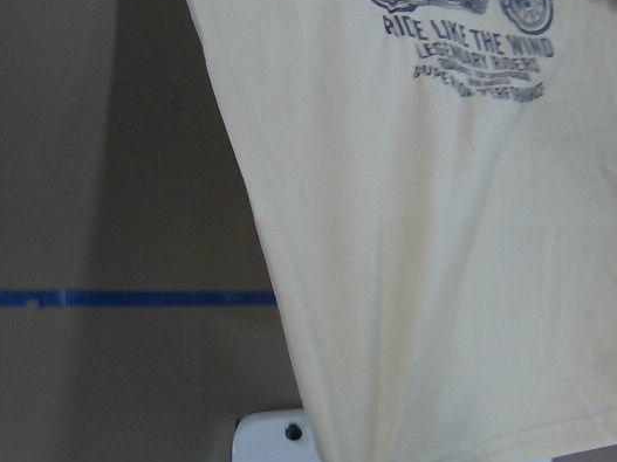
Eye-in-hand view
> camera distance: the spot at pixel x=160, y=214 less than the spot at pixel x=574, y=21?
(A) Yes
(B) No
A
> camera distance: the spot at pixel x=144, y=90 less than the spot at pixel x=615, y=225?
(A) No
(B) Yes
B
> Does the camera see the spot at pixel x=369, y=63 from a shorter distance than the spot at pixel x=534, y=238?
(A) No
(B) Yes
B
> Determine the distance from the spot at pixel x=160, y=214 to the white pedestal @ x=267, y=461.
(A) 176 mm
(B) 90 mm
A
> If I'm looking through this camera, how far away is the white pedestal @ x=267, y=461?
(A) 354 mm
(B) 618 mm
(C) 1888 mm
(D) 1081 mm
A
